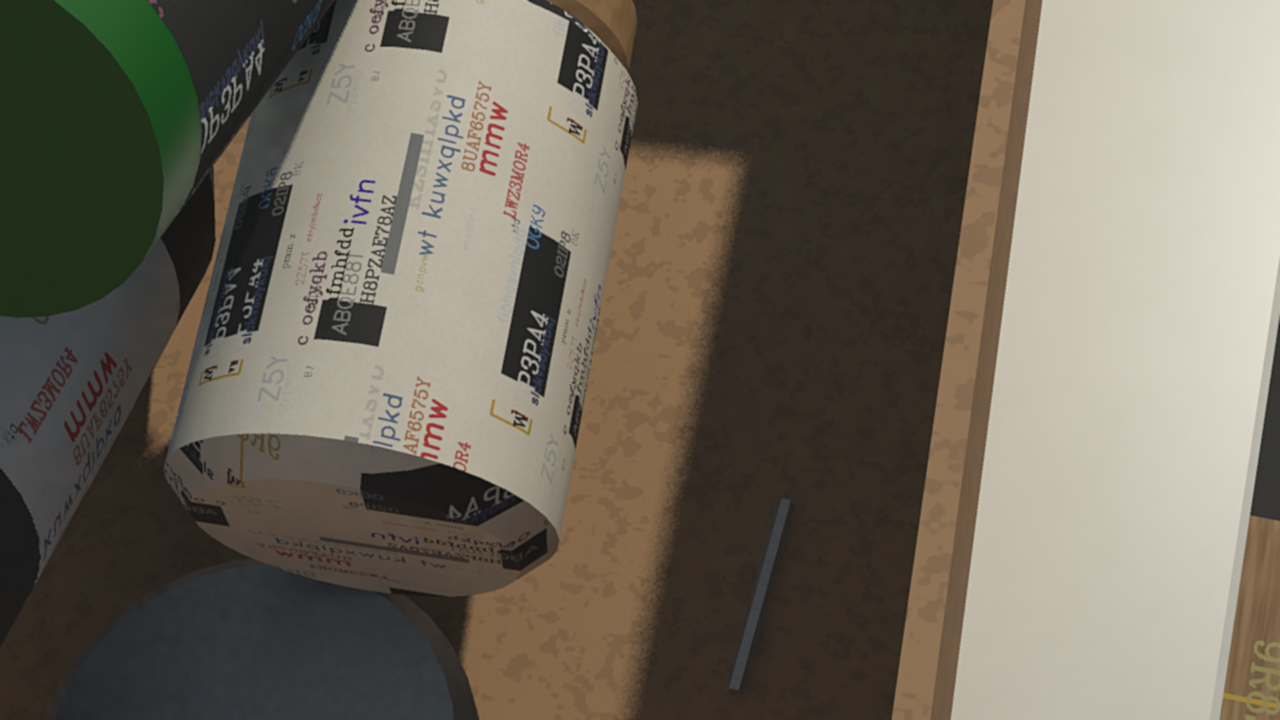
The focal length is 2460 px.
Q1. How far from the camera would you say the jar @ (x=411, y=294) is in centimetres?
A1. 42.5 centimetres

Q2. Distance of the point at (x=50, y=117) from the lens in centimetres?
A2. 34.9 centimetres

Q3. Please estimate how far the point at (x=106, y=474) lies from the jar @ (x=411, y=294). (Unit: centimetres)
A3. 13.8 centimetres

Q4. Along the viewing direction, how far away is the point at (x=734, y=667) in centimetres?
A4. 49.5 centimetres

Q5. Checking: how far is the point at (x=395, y=621) from the point at (x=293, y=283) in centimetres?
A5. 7.7 centimetres

Q6. What is the true 3D distance from the point at (x=734, y=667) to the point at (x=50, y=117) in centimetres?
A6. 20.3 centimetres

Q7. In three-dimensional space, how far apart are the point at (x=114, y=456) and the point at (x=693, y=357) in centimetres?
A7. 12.8 centimetres

Q8. Do you think the point at (x=293, y=283) or the point at (x=114, y=456) is closer to the camera?
A8. the point at (x=293, y=283)

